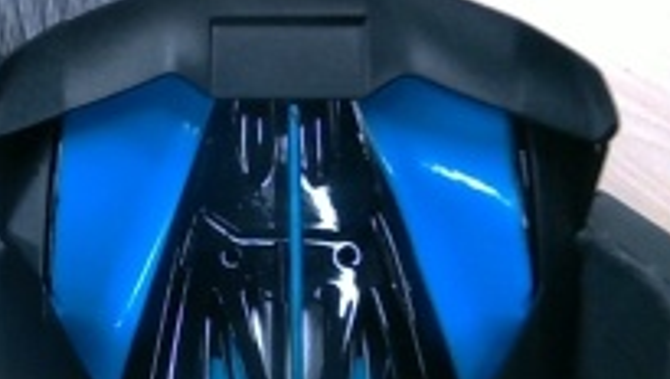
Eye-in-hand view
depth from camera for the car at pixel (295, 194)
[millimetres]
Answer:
74 mm
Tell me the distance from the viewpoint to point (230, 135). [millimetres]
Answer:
75 mm
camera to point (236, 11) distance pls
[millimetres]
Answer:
72 mm
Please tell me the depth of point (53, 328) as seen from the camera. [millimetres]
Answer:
68 mm
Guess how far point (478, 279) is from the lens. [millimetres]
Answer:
74 mm
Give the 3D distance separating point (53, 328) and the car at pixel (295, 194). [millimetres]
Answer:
28 mm
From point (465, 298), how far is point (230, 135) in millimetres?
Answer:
29 mm
